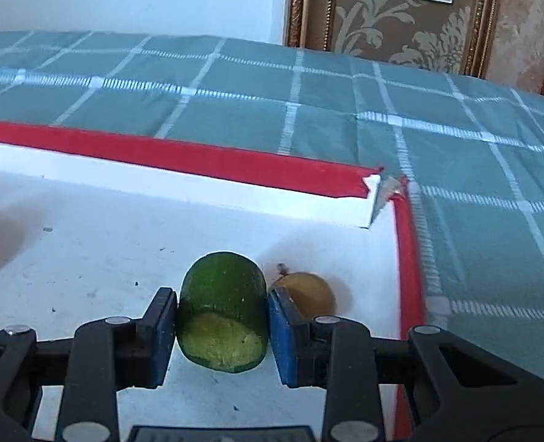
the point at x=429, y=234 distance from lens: 25.7 centimeters.
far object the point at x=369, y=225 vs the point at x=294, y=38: The point at x=294, y=38.
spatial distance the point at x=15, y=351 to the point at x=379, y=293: 16.5 centimeters.
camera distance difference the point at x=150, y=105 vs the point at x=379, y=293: 15.1 centimeters.
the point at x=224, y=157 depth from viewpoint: 24.0 centimeters.
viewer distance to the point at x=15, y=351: 7.5 centimeters.
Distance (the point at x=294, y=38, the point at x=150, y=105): 42.5 centimeters.
